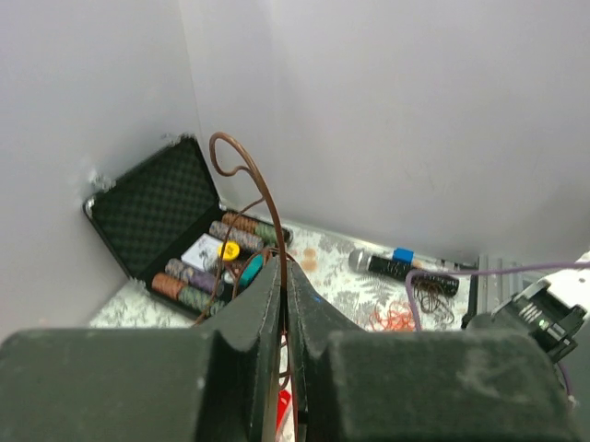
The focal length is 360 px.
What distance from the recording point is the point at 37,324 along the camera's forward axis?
63.1 centimetres

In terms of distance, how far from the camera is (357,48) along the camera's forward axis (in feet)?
2.13

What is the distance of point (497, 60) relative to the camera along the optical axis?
567 mm

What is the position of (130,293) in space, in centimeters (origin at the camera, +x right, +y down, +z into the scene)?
(-34.4, 15.1, 78.6)

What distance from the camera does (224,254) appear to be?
82.3 centimetres

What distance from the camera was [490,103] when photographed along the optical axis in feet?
2.00

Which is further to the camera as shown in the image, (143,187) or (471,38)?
(143,187)

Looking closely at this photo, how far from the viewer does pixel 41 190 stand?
1.918 ft

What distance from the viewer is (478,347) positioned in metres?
0.03

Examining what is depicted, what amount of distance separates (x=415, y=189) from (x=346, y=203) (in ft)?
0.56

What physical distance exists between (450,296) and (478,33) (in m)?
0.49

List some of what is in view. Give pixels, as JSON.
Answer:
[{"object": "brown wire", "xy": [241, 166]}]

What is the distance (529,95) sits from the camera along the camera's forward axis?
57.8 cm

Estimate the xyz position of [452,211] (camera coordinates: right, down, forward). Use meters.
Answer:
(0.352, -0.028, 0.770)

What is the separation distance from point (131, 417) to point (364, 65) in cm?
72.2

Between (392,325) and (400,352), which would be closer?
(400,352)

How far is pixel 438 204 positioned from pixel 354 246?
21.2 cm

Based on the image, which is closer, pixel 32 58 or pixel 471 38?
pixel 32 58
